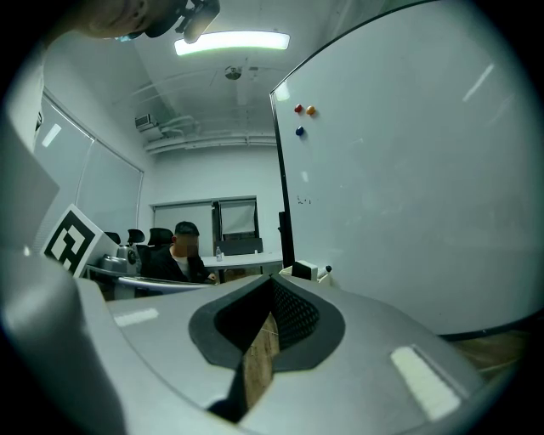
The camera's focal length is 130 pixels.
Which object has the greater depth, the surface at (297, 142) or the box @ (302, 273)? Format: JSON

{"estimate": "surface at (297, 142)"}

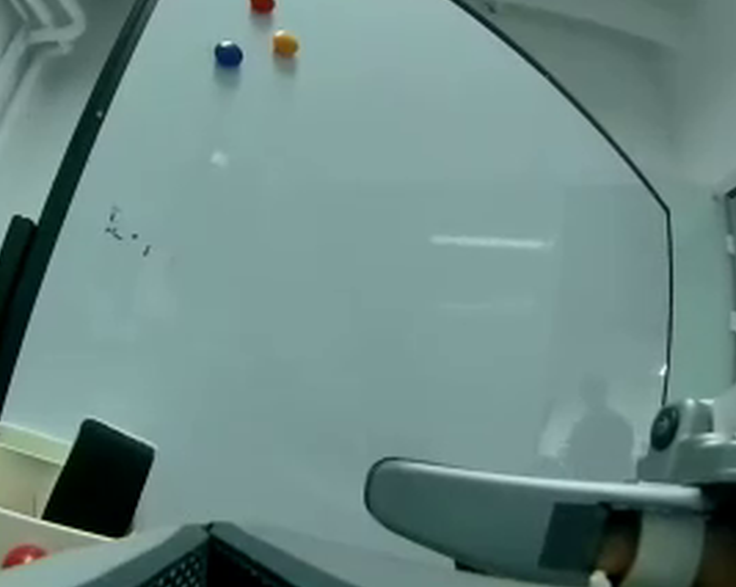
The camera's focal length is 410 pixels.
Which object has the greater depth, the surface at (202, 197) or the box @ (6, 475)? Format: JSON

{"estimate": "surface at (202, 197)"}

